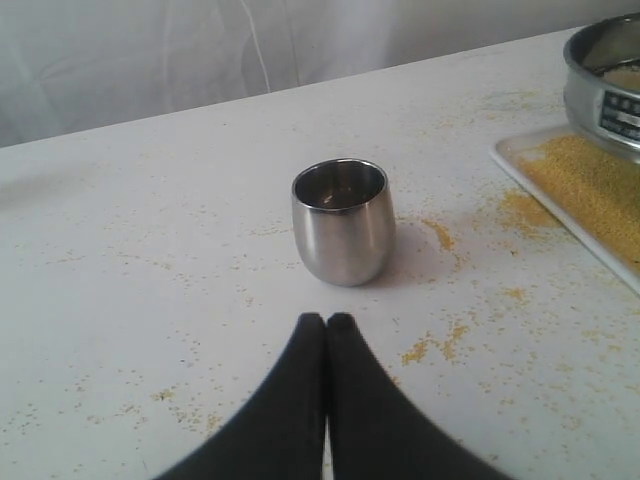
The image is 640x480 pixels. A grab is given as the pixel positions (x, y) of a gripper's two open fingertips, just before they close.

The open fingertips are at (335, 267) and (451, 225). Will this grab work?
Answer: No

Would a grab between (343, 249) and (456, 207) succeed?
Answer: No

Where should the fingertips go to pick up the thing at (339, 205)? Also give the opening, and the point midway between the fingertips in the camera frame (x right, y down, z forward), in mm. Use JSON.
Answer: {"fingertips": [[280, 226], [406, 211]], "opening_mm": 89, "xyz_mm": [17, 1, 345]}

